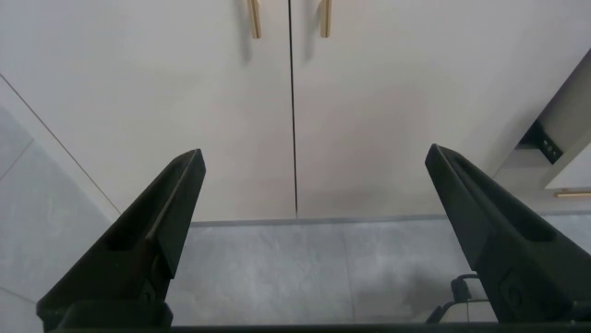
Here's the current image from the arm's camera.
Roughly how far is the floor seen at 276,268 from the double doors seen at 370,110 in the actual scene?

43.3 cm.

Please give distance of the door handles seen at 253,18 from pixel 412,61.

21.5 cm.

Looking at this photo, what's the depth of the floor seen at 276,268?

69.9 cm.

